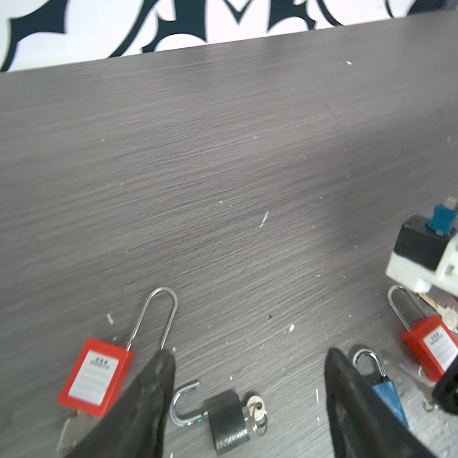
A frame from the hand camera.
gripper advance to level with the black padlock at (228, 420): 58 mm
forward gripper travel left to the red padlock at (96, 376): 72 mm
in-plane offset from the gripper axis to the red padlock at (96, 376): 121 mm left, then 113 mm down
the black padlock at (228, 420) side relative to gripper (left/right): left
